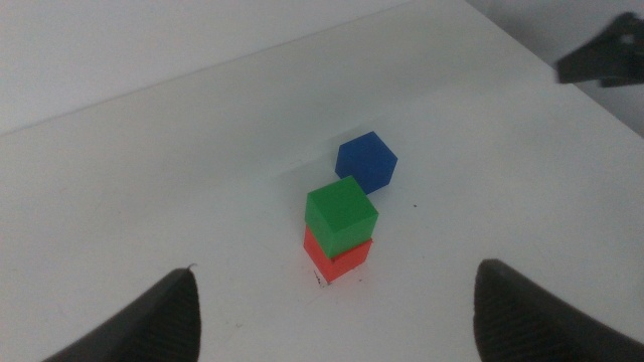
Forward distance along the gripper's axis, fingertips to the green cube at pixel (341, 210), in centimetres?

27.6 cm

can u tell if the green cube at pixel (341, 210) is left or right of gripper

right

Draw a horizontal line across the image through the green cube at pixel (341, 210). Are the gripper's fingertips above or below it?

below

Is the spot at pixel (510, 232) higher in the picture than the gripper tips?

yes

